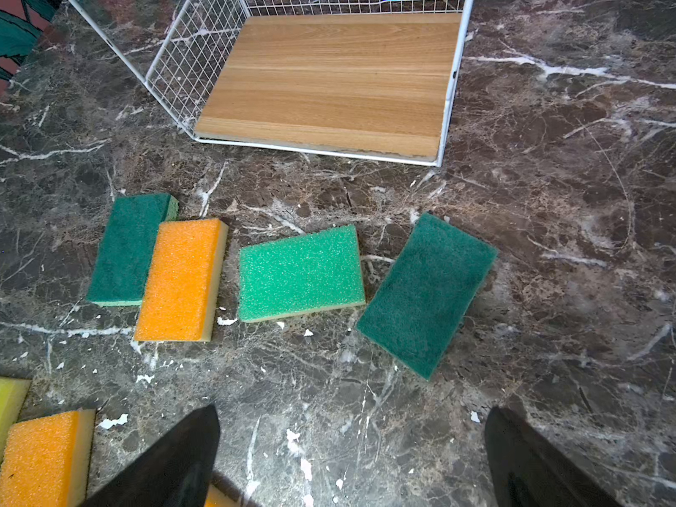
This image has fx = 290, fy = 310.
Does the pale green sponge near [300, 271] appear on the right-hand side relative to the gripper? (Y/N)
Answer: N.
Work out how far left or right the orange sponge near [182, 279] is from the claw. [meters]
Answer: 0.163 meters to the left.
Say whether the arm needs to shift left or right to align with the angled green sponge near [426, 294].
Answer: Right.
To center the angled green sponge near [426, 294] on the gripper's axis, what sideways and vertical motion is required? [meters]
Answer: 0.065 meters to the right, 0.040 meters down.
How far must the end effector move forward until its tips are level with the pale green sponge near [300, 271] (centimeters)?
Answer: ~16.9 centimeters.
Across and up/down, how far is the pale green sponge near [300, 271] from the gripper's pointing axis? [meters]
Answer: 0.042 meters to the left, 0.038 meters down.
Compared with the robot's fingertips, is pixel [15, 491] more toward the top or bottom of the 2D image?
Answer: Bottom.
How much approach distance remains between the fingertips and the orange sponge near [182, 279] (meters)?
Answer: ~0.185 meters.
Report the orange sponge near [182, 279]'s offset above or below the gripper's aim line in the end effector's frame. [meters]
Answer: 0.054 meters down.
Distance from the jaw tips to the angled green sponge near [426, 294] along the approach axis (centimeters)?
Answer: ~13.6 centimeters.
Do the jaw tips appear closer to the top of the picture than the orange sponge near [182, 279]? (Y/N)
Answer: N.
